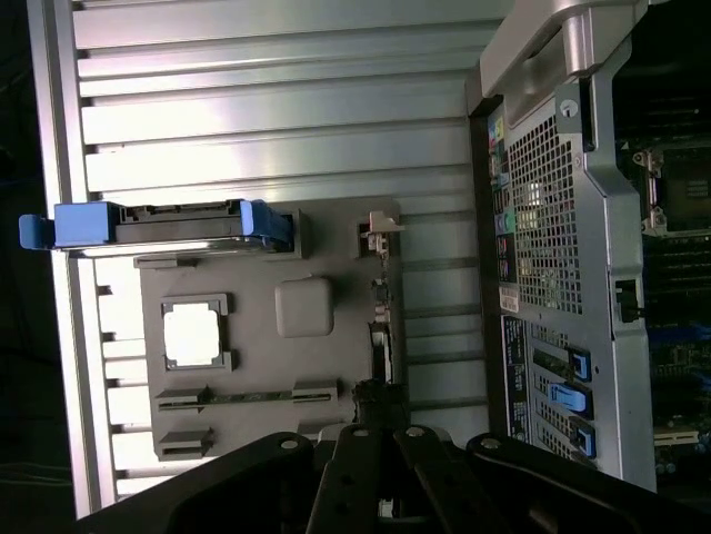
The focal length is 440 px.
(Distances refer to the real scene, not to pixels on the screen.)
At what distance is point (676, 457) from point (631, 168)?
0.24m

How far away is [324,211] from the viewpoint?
36.5 cm

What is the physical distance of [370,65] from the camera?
365mm

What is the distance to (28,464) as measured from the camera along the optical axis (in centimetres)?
121.3

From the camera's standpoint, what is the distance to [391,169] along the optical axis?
1.207 ft

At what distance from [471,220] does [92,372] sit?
1.140 ft

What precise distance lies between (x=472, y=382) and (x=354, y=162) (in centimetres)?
21.1

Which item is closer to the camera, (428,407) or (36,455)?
(428,407)

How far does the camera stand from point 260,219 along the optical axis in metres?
0.21

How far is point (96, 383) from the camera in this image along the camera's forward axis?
37.2 cm

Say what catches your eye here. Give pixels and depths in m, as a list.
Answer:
- gpu (381, 323): 0.300 m

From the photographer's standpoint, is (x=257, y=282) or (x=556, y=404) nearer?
(x=556, y=404)

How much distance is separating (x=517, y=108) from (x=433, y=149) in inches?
3.13

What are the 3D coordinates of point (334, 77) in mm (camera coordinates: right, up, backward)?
(-16, 164, -366)

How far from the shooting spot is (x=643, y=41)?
29.3cm

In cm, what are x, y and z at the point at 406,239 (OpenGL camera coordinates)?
(4.4, 2.7, -37.0)

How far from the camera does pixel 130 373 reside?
37.2cm
